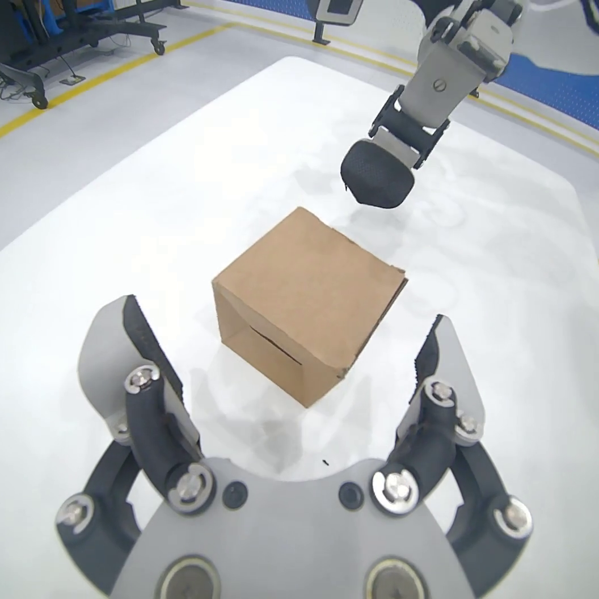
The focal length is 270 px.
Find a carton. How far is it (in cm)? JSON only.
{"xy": [308, 305], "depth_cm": 13.8}
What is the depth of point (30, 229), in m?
0.223
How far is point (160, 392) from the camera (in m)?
0.081
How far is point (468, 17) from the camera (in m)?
0.138
